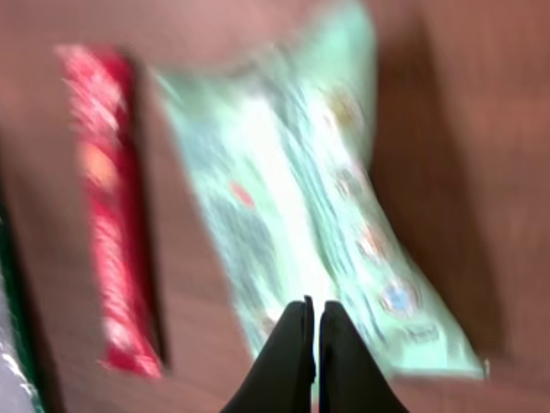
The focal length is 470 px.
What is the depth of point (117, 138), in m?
0.207
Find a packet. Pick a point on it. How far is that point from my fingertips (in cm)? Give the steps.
Where the fingertips would meet: at (314, 323), depth ≈ 9.5 cm
Packet: at (98, 70), depth ≈ 20.6 cm
Forward = object depth − fingertip depth = 20.6 − 9.5 = 11.1 cm
Right of the fingertips ≈ -9.5 cm
Down from the fingertips ≈ -7.0 cm
Distance = √(forward² + right² + down²) = √(11.1² + (-9.5)² + (-7.0)²) = 16.2 cm
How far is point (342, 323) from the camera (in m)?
0.080
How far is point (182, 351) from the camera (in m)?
0.223
